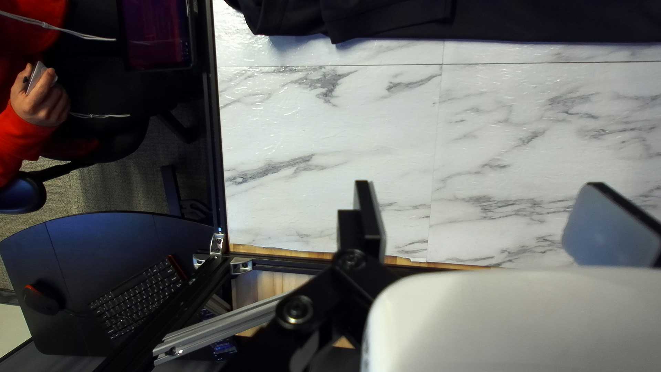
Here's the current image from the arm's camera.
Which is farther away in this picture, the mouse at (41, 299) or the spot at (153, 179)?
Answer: the spot at (153, 179)
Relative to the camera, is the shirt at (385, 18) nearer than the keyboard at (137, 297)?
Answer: yes
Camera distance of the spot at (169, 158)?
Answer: 151.3 centimeters
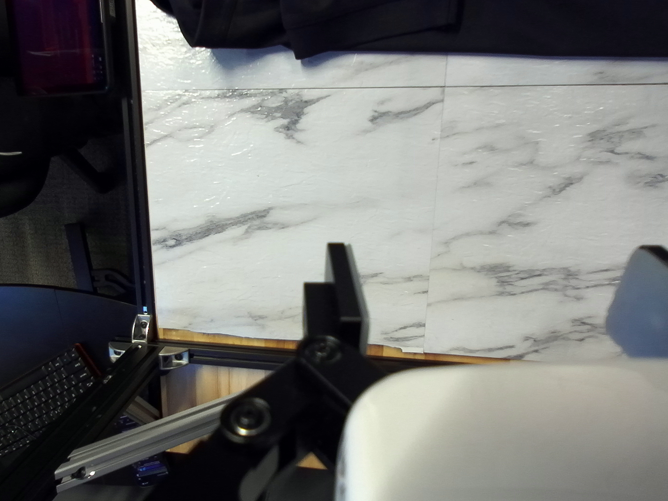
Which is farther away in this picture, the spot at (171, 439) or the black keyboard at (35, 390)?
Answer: the black keyboard at (35, 390)
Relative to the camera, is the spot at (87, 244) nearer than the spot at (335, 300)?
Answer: no
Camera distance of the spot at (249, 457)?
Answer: 9.0 centimeters
